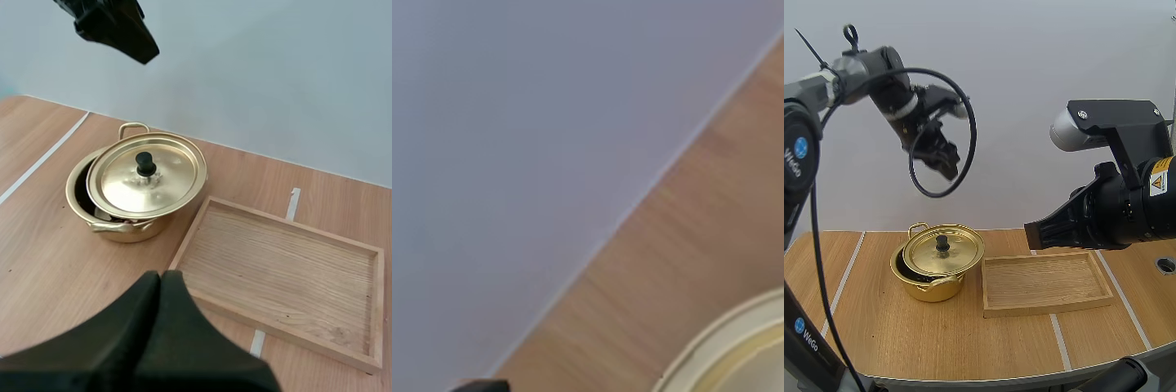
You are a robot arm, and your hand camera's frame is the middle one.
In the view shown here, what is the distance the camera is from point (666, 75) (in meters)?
0.392

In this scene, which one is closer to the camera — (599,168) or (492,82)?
(492,82)

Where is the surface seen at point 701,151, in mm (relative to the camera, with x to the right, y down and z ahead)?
(59, -24, 399)

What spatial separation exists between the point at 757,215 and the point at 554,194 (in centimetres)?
10.1

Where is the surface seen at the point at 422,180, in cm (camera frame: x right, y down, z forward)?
(-6.1, -0.6, 31.1)

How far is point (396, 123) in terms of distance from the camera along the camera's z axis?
0.928ft

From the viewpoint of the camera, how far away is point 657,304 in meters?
0.381

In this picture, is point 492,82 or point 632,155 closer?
point 492,82

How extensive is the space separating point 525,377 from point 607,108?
5.52 inches

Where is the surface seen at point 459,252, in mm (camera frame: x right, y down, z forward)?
(-55, 25, 359)

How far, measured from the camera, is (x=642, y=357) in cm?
37.6

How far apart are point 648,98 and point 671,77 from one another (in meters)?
0.017

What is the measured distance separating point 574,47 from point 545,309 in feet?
0.471

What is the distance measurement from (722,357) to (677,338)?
0.090 meters

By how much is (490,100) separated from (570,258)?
0.123 m

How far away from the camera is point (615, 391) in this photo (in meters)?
0.376

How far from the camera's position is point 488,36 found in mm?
286

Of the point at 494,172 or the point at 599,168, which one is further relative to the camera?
the point at 599,168

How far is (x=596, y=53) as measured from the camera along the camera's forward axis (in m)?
0.339

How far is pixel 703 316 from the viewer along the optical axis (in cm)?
37.0

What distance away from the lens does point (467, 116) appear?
30.5 centimetres
